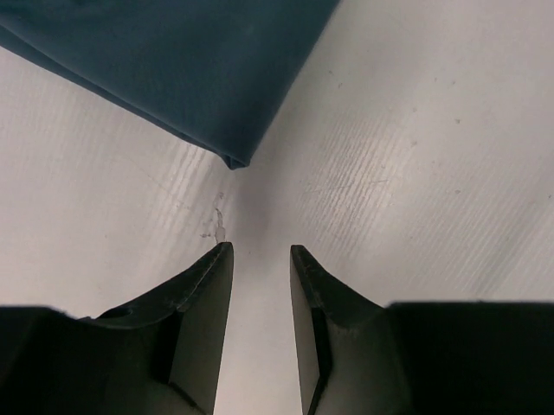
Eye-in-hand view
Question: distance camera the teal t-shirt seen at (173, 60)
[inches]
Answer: 6.2 in

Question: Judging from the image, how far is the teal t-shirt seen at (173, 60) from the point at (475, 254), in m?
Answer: 0.201 m

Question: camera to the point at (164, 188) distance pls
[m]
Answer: 0.189 m

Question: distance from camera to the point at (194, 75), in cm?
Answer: 16.0 cm

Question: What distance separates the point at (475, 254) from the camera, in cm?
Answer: 20.3 cm

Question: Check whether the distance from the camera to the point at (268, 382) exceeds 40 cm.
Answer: No

